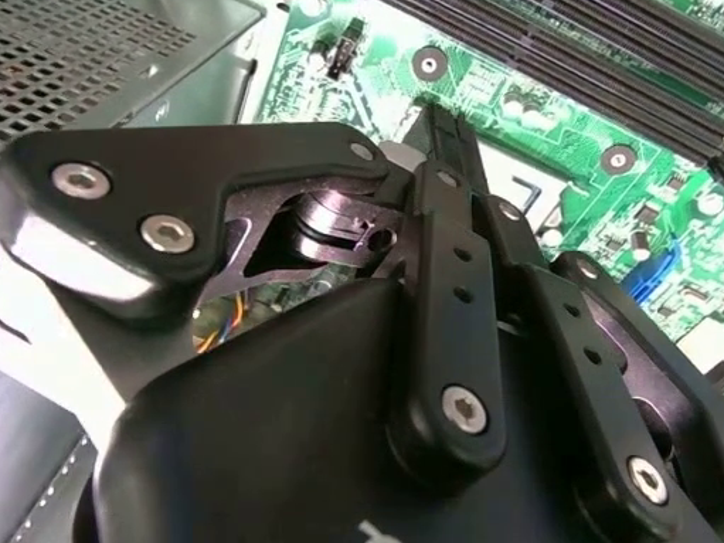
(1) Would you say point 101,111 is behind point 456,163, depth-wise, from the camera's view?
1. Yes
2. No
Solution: 2
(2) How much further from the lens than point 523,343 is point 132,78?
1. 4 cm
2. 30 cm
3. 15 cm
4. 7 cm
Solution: 1
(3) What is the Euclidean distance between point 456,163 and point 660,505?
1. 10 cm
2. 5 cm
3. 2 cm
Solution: 1
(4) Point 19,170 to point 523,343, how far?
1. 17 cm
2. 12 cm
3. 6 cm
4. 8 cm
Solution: 4
